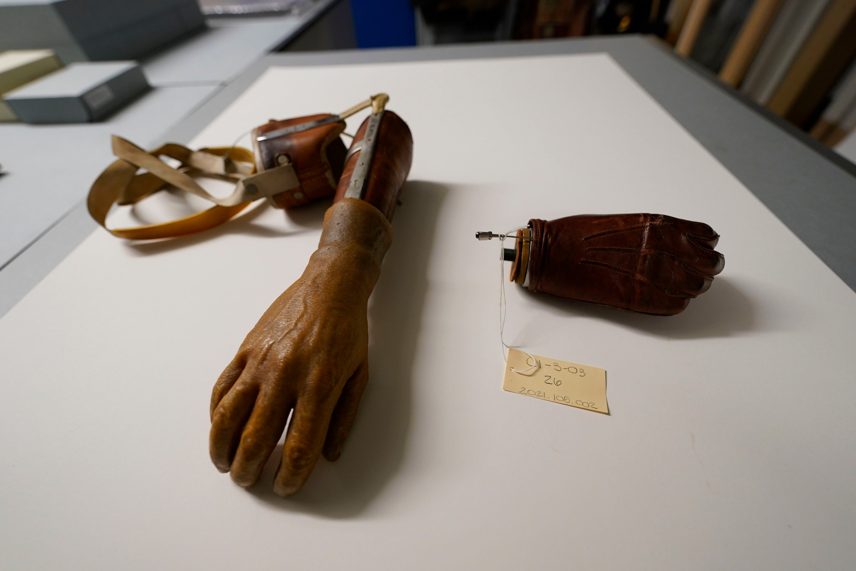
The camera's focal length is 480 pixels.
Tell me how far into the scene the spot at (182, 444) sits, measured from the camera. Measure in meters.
About 0.338 m.
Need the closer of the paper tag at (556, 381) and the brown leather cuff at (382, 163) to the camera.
The paper tag.
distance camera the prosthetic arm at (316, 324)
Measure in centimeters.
About 32.1 cm.
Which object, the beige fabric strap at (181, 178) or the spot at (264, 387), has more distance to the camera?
The beige fabric strap at (181, 178).
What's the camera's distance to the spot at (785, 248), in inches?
About 17.5 in.
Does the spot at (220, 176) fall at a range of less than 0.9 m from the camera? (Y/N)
Y.
